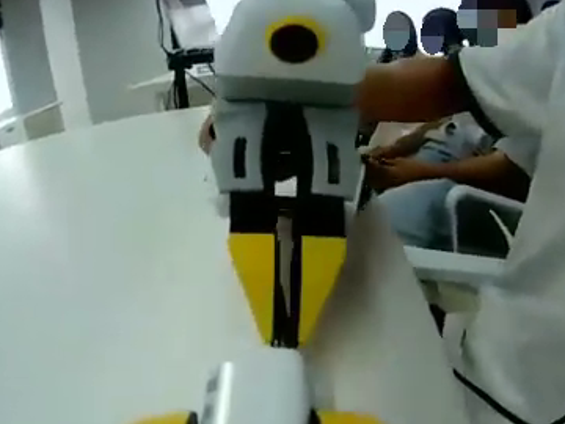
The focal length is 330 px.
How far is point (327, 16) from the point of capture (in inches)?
5.42

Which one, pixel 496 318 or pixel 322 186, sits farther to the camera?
pixel 496 318

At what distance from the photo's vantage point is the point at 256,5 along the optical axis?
0.135m

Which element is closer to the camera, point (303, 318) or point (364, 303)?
point (303, 318)

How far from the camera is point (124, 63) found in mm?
4569

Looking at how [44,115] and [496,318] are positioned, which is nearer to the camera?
[496,318]

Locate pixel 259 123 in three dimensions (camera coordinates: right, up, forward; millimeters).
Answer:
(-12, 49, 176)

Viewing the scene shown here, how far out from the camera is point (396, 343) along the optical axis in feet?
0.501

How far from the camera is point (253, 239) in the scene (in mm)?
145

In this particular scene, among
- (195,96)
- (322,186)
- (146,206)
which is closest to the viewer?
(322,186)

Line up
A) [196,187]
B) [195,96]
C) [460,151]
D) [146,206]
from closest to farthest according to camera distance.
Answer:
1. [146,206]
2. [196,187]
3. [460,151]
4. [195,96]

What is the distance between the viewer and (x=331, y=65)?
0.509ft

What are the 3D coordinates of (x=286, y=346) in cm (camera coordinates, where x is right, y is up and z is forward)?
(0.2, -5.9, 13.8)

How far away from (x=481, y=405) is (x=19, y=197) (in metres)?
0.653

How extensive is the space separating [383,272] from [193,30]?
0.916 meters

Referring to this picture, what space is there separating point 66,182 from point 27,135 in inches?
126.43

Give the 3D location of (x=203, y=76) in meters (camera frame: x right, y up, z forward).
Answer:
(-0.508, 0.934, 2.064)

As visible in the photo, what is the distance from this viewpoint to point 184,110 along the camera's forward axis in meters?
0.751

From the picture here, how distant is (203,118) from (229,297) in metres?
0.527

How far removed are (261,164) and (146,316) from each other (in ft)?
0.354

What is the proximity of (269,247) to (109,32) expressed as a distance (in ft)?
19.132

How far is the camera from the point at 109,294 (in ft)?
0.621

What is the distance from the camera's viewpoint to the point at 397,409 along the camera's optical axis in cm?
12.0
